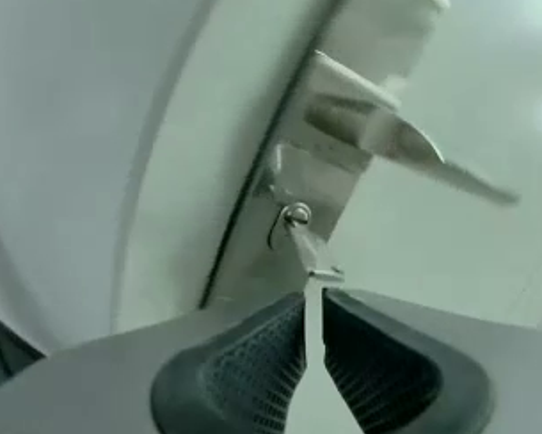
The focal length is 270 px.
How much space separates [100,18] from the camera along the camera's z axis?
11.5 centimetres

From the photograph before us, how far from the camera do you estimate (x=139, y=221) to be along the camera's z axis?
17.2 cm

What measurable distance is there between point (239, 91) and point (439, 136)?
157 millimetres

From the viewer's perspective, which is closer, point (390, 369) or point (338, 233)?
point (390, 369)

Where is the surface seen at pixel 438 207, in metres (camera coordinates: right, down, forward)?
(0.146, -0.004, 0.211)

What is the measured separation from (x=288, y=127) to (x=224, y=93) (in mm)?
42

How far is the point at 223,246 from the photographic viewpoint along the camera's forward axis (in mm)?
188

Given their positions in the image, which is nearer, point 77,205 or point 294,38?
point 294,38

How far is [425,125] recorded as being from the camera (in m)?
0.173

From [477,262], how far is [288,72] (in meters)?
0.295

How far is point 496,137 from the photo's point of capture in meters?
0.191

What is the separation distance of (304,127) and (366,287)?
6.33 inches

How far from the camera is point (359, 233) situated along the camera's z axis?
8.16 inches

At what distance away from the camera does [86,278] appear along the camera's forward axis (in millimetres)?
185

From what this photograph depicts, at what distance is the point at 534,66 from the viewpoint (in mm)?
163

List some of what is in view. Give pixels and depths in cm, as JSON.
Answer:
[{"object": "key", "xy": [299, 228], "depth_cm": 17.9}, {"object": "lever", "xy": [407, 136], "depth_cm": 11.7}]

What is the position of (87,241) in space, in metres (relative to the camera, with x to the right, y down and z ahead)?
(-0.124, 0.020, 0.173)

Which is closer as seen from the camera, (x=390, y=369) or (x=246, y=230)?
(x=390, y=369)
